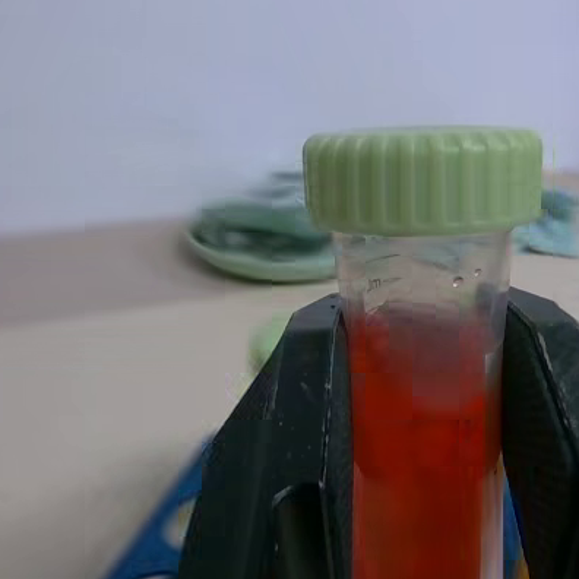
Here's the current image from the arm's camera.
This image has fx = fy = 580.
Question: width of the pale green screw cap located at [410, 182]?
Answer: 0.013 m

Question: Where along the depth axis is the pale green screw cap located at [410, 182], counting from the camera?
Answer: 0.069 m

